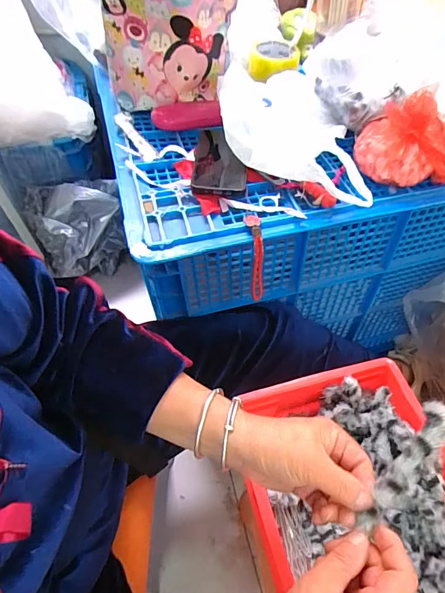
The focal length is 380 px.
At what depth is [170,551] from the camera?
75.4 cm

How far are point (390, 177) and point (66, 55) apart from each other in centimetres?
95.4

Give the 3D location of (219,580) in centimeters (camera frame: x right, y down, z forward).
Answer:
(0.6, 54.1, 69.7)

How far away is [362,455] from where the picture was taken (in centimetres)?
31.2

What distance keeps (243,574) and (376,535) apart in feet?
1.80

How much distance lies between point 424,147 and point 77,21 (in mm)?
686

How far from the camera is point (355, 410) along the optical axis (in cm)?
49.7

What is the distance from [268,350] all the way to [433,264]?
0.39 metres

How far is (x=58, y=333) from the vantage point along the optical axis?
0.36 meters

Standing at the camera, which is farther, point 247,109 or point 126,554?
point 247,109

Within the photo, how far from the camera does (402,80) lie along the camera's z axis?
574 mm

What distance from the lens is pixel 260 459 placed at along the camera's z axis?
30.8 cm

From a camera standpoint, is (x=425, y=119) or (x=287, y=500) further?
(x=425, y=119)

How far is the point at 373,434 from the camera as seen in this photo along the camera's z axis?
0.47 m

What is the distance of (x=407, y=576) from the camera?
0.24 m

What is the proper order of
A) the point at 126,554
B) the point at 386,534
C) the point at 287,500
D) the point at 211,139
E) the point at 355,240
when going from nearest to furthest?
the point at 386,534
the point at 287,500
the point at 126,554
the point at 355,240
the point at 211,139

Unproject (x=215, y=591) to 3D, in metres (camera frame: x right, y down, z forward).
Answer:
(-0.002, 0.554, 0.687)

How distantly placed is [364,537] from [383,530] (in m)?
0.02

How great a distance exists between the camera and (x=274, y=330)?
599 millimetres

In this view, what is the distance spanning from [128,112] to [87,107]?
0.32 m

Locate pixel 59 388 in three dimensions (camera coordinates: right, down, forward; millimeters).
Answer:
(-146, 90, 382)

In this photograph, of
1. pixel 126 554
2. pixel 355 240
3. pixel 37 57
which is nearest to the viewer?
pixel 126 554

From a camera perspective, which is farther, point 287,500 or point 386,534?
point 287,500
